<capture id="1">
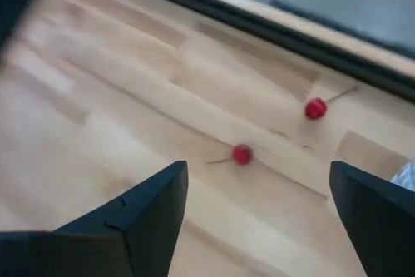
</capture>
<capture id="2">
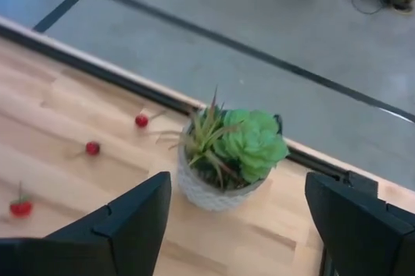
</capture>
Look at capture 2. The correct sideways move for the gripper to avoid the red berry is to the right.
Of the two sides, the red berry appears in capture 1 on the right.
